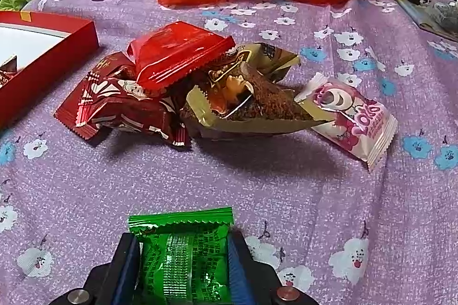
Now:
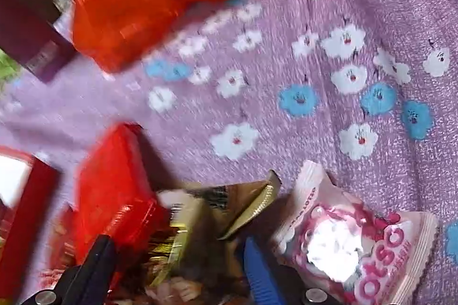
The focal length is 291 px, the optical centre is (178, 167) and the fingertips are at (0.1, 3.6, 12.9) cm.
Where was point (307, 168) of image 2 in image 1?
[317, 76]
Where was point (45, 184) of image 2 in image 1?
[82, 50]
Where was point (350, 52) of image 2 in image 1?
[352, 43]
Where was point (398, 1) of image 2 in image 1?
[388, 38]
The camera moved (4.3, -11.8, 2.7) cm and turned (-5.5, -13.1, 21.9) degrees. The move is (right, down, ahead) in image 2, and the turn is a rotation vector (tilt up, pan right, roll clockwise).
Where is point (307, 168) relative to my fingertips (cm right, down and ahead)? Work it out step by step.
In image 1: (317, 76)
Lens distortion: too large to triangulate
Depth ≈ 12.1 cm
Right of the camera ≈ 5.8 cm
Down from the camera ≈ 0.0 cm
Offset = (right, down, depth) − fingertips = (5.8, 0.0, 12.1) − (0.1, 3.6, 12.9) = (5.7, -3.6, -0.8) cm
Between the fingers? no
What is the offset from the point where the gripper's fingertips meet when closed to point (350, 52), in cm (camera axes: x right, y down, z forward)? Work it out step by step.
In image 1: (352, 43)
Lens distortion: too large to triangulate
Depth ≈ 12.9 cm
Right of the camera ≈ 9.4 cm
Down from the camera ≈ -6.3 cm
Offset = (right, down, depth) − fingertips = (9.4, -6.3, 12.9) − (0.1, 3.6, 12.9) = (9.3, -9.9, 0.0) cm
Between the fingers? no
